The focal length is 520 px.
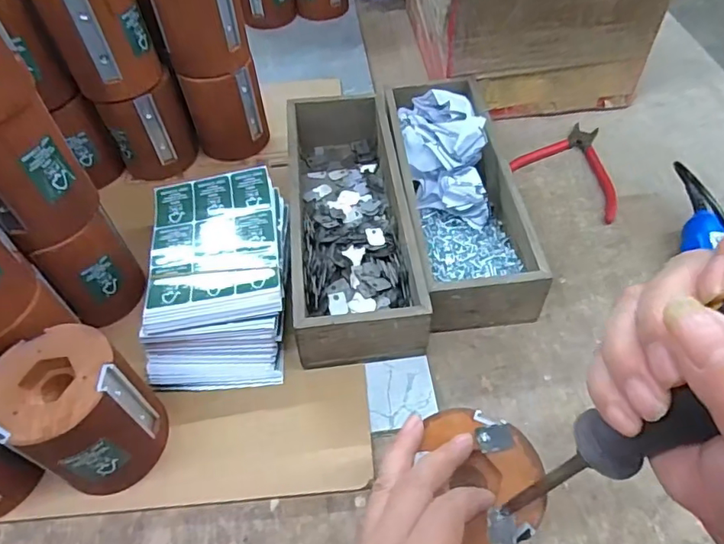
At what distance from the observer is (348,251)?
1.481 feet

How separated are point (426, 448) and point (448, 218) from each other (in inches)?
10.82

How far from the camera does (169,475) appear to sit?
0.38 meters

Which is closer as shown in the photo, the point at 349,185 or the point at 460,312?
the point at 460,312

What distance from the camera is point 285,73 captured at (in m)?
0.71

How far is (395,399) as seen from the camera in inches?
15.80

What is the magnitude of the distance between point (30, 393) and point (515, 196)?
0.39 meters

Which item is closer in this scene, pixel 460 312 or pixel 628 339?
pixel 628 339

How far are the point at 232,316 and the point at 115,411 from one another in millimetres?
110

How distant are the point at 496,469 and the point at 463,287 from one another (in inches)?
5.90

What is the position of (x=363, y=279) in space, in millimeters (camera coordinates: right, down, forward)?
(2, 6, 427)

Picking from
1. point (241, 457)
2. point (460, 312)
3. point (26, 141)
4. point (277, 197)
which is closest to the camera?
point (26, 141)

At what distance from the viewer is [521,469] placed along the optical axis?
11.07 inches

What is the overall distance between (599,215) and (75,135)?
1.728ft

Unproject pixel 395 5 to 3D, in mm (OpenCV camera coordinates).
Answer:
(52, -411, 808)

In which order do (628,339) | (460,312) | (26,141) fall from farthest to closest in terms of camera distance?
(460,312) > (26,141) > (628,339)

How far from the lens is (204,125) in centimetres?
55.8

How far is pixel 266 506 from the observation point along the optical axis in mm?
367

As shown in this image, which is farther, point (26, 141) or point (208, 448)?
point (208, 448)

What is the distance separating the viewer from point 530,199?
54.2 centimetres

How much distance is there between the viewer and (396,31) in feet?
2.48

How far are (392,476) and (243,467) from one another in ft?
0.50

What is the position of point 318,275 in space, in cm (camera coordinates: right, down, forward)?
(-3.6, 0.3, 42.6)
